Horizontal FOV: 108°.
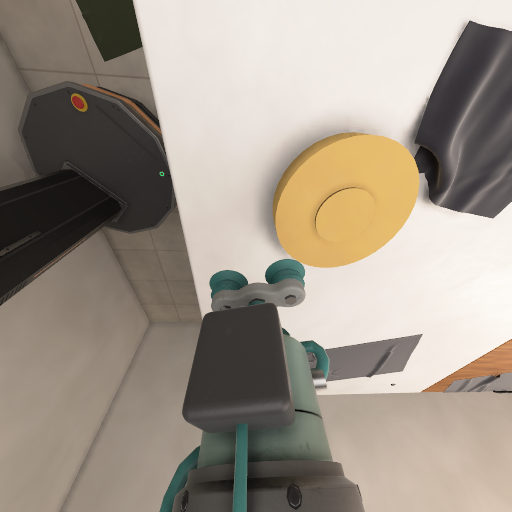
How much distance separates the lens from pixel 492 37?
0.23 metres

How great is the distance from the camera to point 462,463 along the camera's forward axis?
115.3cm

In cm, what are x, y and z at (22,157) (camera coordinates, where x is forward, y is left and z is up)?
(76.2, 97.3, 41.0)

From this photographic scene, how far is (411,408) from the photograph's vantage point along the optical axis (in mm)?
1365

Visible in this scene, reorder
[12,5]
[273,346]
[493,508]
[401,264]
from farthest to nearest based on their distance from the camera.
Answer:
1. [493,508]
2. [12,5]
3. [401,264]
4. [273,346]

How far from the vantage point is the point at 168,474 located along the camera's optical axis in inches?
41.72

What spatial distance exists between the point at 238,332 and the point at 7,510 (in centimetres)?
155.5

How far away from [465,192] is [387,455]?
1670 millimetres

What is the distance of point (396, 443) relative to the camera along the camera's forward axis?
121.1cm

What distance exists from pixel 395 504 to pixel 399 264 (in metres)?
1.52

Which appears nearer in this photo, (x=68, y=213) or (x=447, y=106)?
(x=447, y=106)

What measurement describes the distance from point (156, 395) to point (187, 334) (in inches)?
19.13

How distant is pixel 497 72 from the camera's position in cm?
25.2

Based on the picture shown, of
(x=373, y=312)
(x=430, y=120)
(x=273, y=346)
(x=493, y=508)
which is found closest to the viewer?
(x=273, y=346)

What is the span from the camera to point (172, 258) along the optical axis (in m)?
1.35

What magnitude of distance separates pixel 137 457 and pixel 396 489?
5.035 feet

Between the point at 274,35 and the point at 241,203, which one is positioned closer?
the point at 274,35

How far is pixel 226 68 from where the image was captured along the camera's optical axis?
0.24 m

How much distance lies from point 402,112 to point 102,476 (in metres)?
1.99

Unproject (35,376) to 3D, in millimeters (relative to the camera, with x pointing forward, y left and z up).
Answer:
(825, 994, -543)

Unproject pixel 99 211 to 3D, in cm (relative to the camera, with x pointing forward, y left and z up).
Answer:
(71.2, 60.9, 17.3)

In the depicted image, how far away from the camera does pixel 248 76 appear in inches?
9.71

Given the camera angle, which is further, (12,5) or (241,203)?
(12,5)
